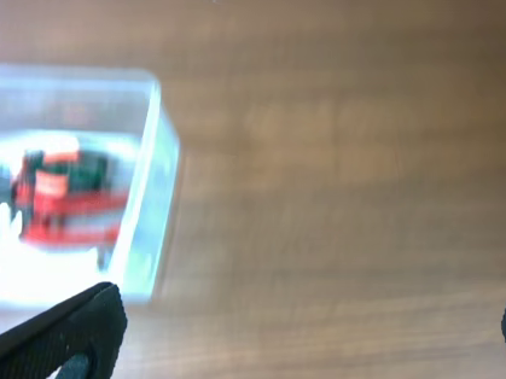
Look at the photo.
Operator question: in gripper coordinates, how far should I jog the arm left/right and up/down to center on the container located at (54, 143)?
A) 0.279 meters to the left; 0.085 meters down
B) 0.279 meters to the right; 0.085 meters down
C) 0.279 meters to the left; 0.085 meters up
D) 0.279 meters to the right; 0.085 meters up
A) 0.279 meters to the left; 0.085 meters down
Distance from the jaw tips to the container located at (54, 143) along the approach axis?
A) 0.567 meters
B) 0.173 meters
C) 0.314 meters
C) 0.314 meters
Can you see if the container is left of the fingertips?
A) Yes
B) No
A) Yes
